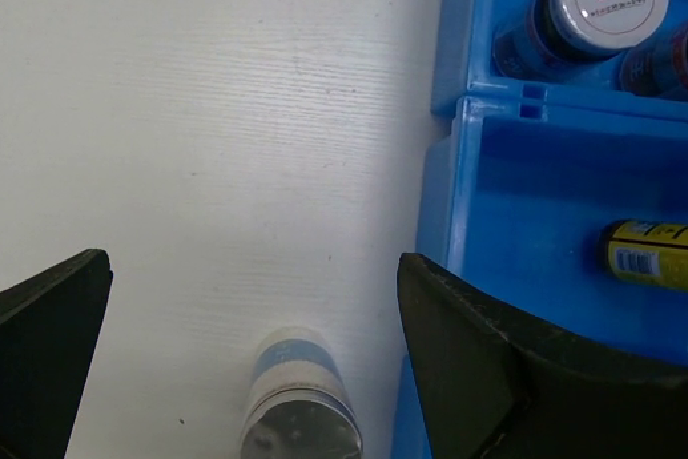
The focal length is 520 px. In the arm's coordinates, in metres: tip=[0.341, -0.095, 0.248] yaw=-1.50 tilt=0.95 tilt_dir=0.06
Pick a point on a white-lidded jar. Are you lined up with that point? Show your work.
White-lidded jar: pixel (606, 3)
Spot straight below the gripper: (257, 249)
Error right in the image ≈ 0.192 m
Error up in the image ≈ 0.138 m
Image right, in the arm's axes = (cos(yaw), sin(yaw)) = (cos(-1.50), sin(-1.50)) = (0.071, -0.997)
Image up, in the arm's axes = (-sin(yaw), cos(yaw)) = (0.997, 0.071)
Move = error right × image right + error up × image up = 0.192 × (0.071, -0.997) + 0.138 × (0.997, 0.071) = (0.151, -0.182) m
Target = tip + move = (0.341, -0.095) + (0.151, -0.182) = (0.492, -0.277) m
Distance to move = √(0.151² + (-0.182)²) = 0.236 m
Lined up (within 0.02 m)? 0.236 ≥ 0.02, so no
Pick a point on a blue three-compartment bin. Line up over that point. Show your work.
Blue three-compartment bin: pixel (540, 162)
Spot straight below the gripper: (257, 249)
Error right in the image ≈ 0.205 m
Error up in the image ≈ 0.064 m
Image right, in the arm's axes = (cos(yaw), sin(yaw)) = (cos(-1.50), sin(-1.50)) = (0.071, -0.997)
Image up, in the arm's axes = (-sin(yaw), cos(yaw)) = (0.997, 0.071)
Move = error right × image right + error up × image up = 0.205 × (0.071, -0.997) + 0.064 × (0.997, 0.071) = (0.078, -0.200) m
Target = tip + move = (0.341, -0.095) + (0.078, -0.200) = (0.419, -0.295) m
Distance to move = √(0.078² + (-0.200)²) = 0.215 m
Lined up to begin with (within 0.02 m)? 0.215 ≥ 0.02, so no
